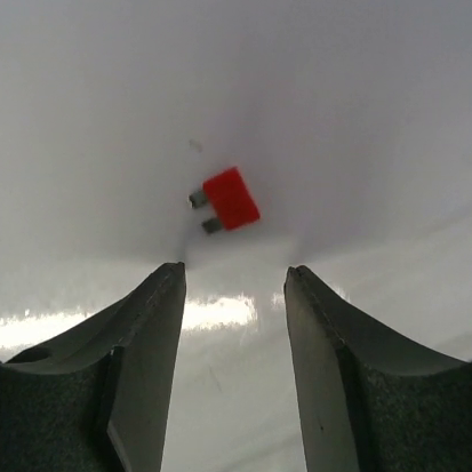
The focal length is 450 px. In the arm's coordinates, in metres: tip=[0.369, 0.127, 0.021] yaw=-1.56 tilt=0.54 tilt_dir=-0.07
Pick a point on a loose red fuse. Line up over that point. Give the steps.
Loose red fuse: at (226, 200)
Where the gripper would land: (225, 264)
Gap right in the picture: about 0.000 m
Gap up in the picture: about 0.024 m
Picture right, in the arm's axes = (cos(yaw), sin(yaw)) = (cos(-1.56), sin(-1.56)) = (0.011, -1.000)
Picture up, in the arm's axes = (-sin(yaw), cos(yaw)) = (1.000, 0.011)
Move = gap right * picture right + gap up * picture up = 0.000 * (0.011, -1.000) + 0.024 * (1.000, 0.011) = (0.024, 0.000) m
Goal = tip + move = (0.369, 0.127) + (0.024, 0.000) = (0.393, 0.127) m
Distance to move = sqrt(0.024^2 + 0.000^2) = 0.024 m
Lined up before moving (within 0.02 m)? 0.024 >= 0.02, so no
